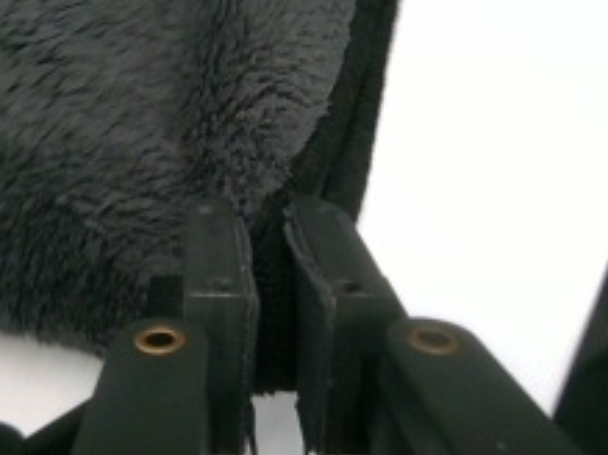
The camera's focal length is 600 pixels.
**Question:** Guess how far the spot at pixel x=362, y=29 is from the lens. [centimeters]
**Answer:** 13

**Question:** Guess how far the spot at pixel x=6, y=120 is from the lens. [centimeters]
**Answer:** 10

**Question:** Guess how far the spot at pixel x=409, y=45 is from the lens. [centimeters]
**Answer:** 16

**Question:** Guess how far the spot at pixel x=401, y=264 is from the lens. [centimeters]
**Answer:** 14

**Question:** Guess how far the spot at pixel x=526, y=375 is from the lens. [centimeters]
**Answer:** 14

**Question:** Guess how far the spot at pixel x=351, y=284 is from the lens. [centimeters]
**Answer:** 8

